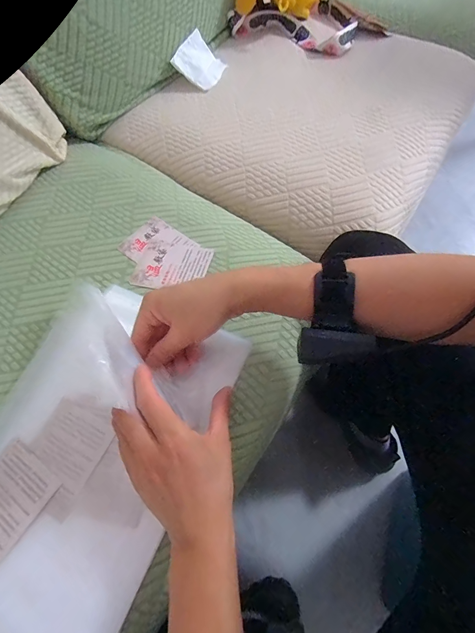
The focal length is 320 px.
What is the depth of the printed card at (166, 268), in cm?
44.3
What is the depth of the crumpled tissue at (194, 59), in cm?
61.0
